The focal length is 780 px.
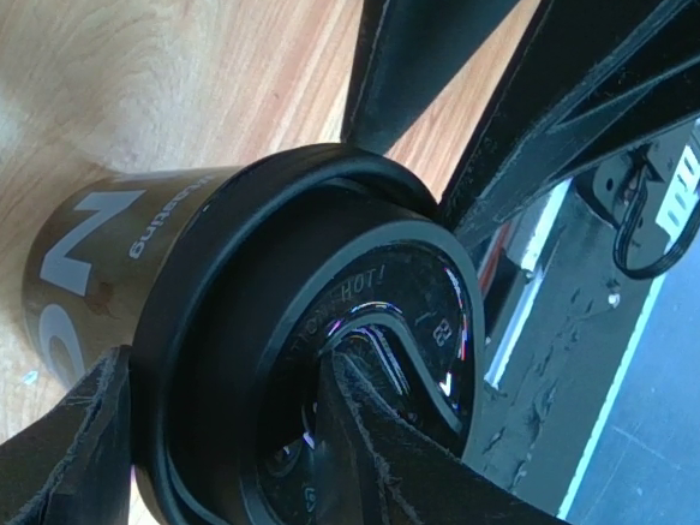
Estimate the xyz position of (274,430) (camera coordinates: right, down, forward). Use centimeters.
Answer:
(-1.3, 2.8, 12.9)

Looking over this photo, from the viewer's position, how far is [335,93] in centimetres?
27.9

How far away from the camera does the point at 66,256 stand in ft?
0.59

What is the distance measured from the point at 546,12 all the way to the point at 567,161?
41mm

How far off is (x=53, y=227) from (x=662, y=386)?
16.29 inches

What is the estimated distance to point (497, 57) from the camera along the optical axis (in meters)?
0.34

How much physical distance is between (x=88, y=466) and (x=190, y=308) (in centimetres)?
4.4

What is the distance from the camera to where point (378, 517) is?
80mm

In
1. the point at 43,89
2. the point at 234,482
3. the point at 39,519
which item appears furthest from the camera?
the point at 43,89

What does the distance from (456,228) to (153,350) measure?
0.224 ft

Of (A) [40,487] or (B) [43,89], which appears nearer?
(A) [40,487]

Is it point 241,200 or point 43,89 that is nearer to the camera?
point 241,200

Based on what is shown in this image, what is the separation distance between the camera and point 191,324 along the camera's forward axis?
127mm

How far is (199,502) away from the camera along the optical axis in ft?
0.43

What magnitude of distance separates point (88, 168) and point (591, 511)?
369 mm

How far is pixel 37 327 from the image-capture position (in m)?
0.20

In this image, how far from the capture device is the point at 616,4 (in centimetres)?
12.1

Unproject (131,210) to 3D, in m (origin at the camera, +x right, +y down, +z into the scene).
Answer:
(-0.048, -0.011, 0.167)

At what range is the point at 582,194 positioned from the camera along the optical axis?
1.304 ft

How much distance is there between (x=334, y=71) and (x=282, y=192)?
0.15 m

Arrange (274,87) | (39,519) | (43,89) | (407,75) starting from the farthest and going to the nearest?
(274,87), (43,89), (407,75), (39,519)

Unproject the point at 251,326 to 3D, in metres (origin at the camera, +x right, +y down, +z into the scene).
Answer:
(-0.016, 0.010, 0.125)

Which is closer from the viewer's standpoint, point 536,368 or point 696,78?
point 696,78
